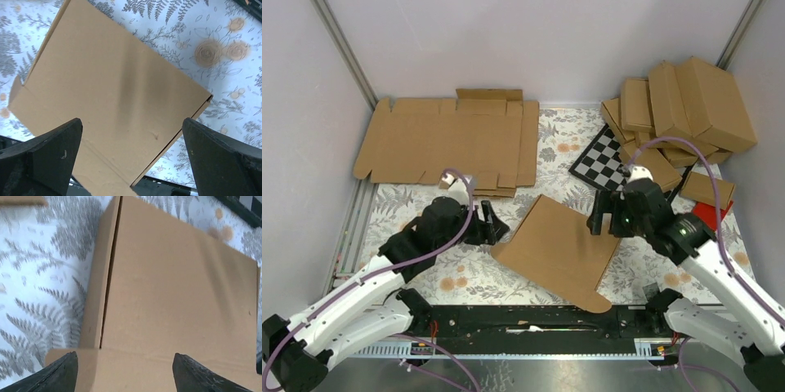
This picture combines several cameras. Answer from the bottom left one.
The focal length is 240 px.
Distance from the fingertips to the paper box at column 170, row 288: 6 inches.
